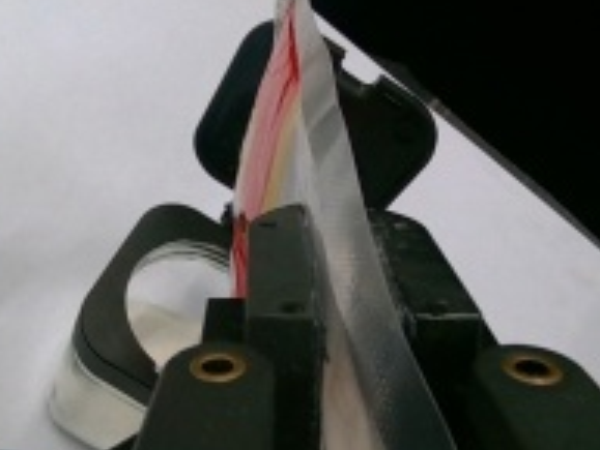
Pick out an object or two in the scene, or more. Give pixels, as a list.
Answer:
- pouch (337, 287)

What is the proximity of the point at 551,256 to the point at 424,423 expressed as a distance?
0.43 meters

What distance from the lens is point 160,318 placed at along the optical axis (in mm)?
319

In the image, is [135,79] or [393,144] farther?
[135,79]

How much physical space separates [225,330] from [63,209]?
255 millimetres

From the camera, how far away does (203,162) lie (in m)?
0.25

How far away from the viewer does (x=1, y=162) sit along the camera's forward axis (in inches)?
12.77

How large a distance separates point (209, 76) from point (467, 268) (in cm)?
20.0

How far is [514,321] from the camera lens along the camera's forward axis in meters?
0.42

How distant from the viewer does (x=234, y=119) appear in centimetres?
23.6

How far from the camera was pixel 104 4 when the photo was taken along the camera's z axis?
0.41 meters

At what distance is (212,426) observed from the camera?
66 millimetres

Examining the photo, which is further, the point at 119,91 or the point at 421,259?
the point at 119,91

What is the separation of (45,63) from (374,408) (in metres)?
0.34

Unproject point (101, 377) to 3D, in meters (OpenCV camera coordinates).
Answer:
(-0.065, 0.050, 0.215)

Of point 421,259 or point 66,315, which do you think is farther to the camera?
point 66,315

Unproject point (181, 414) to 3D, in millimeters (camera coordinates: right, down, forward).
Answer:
(-12, 19, 67)

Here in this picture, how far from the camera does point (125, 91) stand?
383mm
